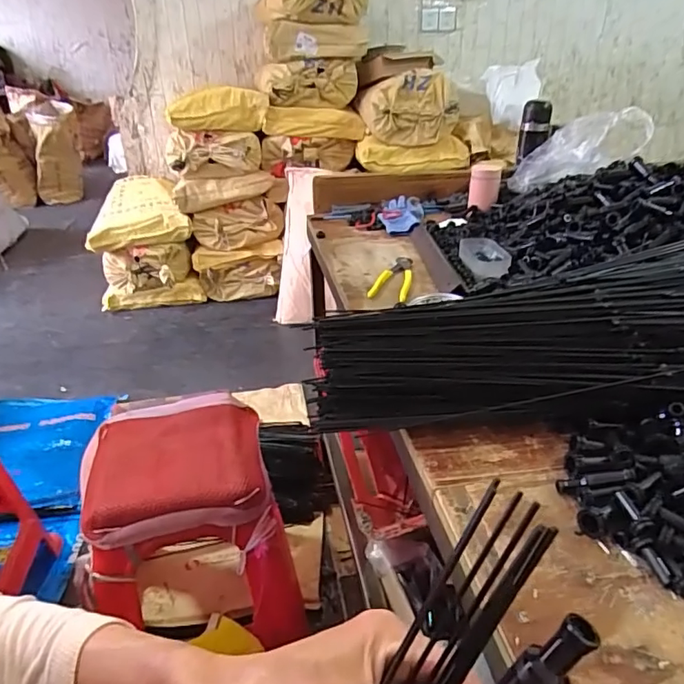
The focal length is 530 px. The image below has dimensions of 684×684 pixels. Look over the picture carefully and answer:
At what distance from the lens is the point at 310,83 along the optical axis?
205.9 cm

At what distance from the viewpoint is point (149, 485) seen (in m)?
0.85

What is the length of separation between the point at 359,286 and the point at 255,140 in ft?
4.73

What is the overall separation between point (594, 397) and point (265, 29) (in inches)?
84.23

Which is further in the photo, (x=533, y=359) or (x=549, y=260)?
(x=549, y=260)

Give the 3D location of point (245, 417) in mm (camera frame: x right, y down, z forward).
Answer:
(-186, 146, 1027)

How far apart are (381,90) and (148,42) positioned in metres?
1.11

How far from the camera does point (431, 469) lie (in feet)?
1.68

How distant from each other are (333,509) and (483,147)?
1.49 meters

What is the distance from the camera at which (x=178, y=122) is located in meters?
2.07

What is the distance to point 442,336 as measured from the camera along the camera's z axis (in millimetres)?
564

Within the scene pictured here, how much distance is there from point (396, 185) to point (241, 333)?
1.12 metres

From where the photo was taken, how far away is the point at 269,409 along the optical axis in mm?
1735

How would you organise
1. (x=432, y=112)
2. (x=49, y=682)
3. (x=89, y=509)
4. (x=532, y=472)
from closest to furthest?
(x=49, y=682) → (x=532, y=472) → (x=89, y=509) → (x=432, y=112)

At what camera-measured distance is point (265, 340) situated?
2058 millimetres

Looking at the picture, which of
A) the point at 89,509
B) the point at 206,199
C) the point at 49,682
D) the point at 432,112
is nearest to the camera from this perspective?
the point at 49,682

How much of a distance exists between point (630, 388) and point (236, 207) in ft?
6.46

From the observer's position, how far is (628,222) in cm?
82.7

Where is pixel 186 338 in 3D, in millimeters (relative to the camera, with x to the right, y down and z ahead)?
(-619, -12, 2118)

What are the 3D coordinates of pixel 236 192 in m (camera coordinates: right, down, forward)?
(-0.439, -0.624, 2.224)

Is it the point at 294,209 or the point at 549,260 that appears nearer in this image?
the point at 549,260

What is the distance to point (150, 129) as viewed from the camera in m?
2.44
